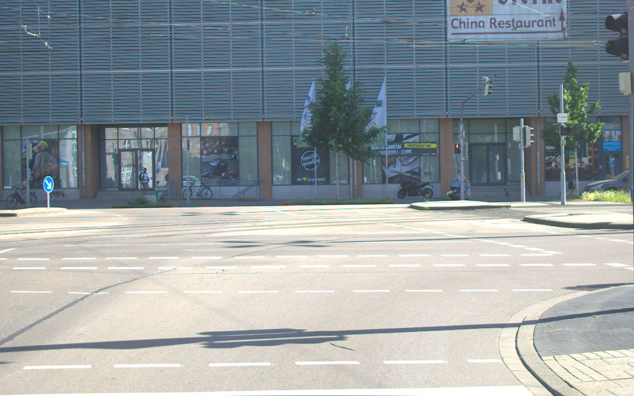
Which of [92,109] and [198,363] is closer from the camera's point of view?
[198,363]

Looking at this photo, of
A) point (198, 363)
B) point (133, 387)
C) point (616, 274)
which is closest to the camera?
point (133, 387)

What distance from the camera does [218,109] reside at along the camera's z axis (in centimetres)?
6641

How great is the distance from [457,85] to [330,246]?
150ft

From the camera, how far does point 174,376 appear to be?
851 centimetres

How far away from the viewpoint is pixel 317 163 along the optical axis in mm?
66884

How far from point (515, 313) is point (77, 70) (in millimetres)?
57015

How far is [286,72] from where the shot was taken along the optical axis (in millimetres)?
66243

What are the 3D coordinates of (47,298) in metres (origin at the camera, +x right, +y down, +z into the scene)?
(-3.13, 1.21, 13.26)

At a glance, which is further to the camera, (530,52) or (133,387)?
(530,52)

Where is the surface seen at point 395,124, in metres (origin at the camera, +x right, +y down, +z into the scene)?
(4.57, -3.93, 64.42)

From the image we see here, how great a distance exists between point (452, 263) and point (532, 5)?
50.3 m

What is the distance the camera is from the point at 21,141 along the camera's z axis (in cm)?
6795

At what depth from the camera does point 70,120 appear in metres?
67.0

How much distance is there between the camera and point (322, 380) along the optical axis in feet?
27.1

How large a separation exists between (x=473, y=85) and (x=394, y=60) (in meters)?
4.78

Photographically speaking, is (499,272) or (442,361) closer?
(442,361)

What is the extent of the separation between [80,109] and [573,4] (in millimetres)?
29493

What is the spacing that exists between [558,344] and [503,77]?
57.2 metres

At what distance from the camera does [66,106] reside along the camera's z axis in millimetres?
67057

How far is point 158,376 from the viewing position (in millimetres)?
8455

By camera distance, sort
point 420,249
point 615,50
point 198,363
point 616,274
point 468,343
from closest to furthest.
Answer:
1. point 198,363
2. point 468,343
3. point 616,274
4. point 420,249
5. point 615,50

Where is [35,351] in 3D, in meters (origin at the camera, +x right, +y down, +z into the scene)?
(-2.36, 1.32, 9.54)
